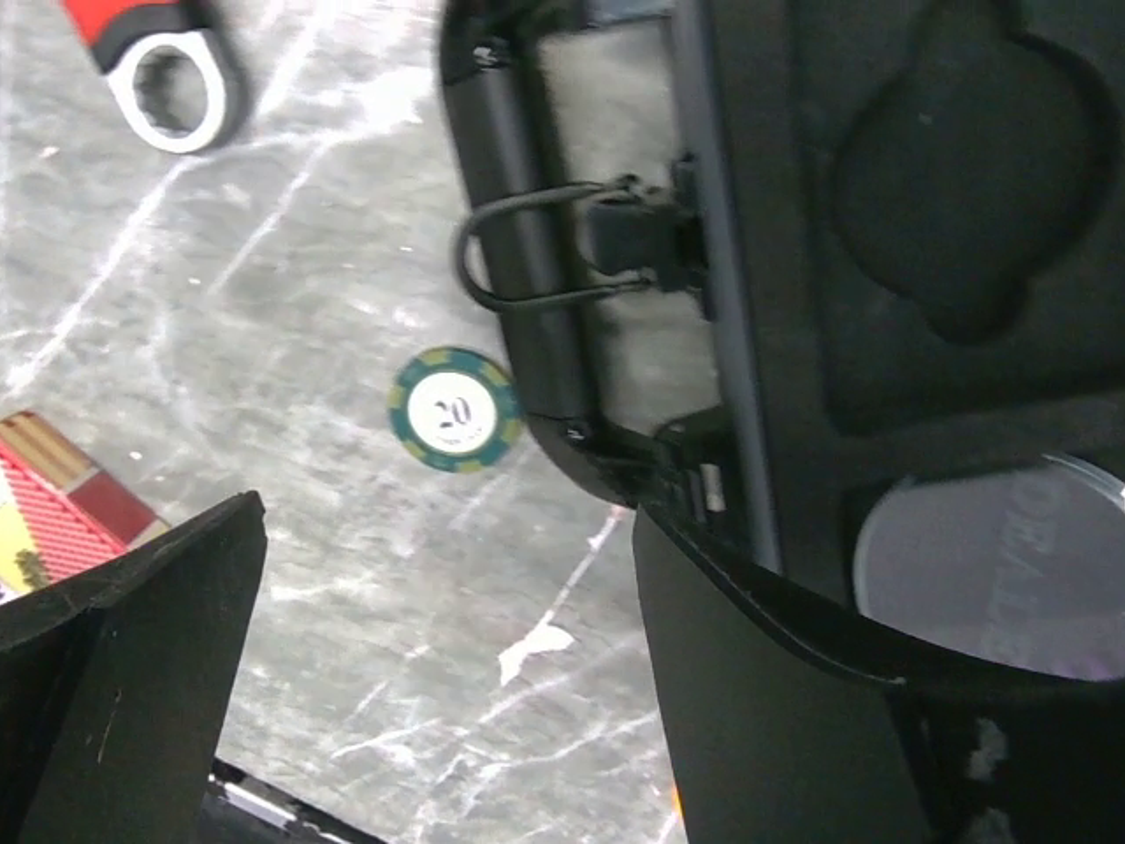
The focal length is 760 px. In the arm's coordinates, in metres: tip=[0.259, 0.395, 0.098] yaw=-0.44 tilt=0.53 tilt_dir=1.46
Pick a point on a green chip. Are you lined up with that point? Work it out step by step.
Green chip: pixel (452, 403)
Where the gripper would land: (510, 382)
Gap right in the picture ≈ -0.018 m
Gap up in the picture ≈ -0.007 m
Picture right, in the arm's axes = (cos(yaw), sin(yaw)) = (cos(-0.44), sin(-0.44)) = (0.905, -0.426)
Picture up, in the arm's axes = (-sin(yaw), cos(yaw)) = (0.426, 0.905)
Move = gap right * picture right + gap up * picture up = -0.018 * (0.905, -0.426) + (-0.007) * (0.426, 0.905) = (-0.019, 0.001) m
Target = tip + move = (0.259, 0.395) + (-0.019, 0.001) = (0.240, 0.396) m
Distance to move = sqrt((-0.019)^2 + 0.001^2) = 0.019 m
Lined up (within 0.02 m)? 0.019 < 0.02, so yes
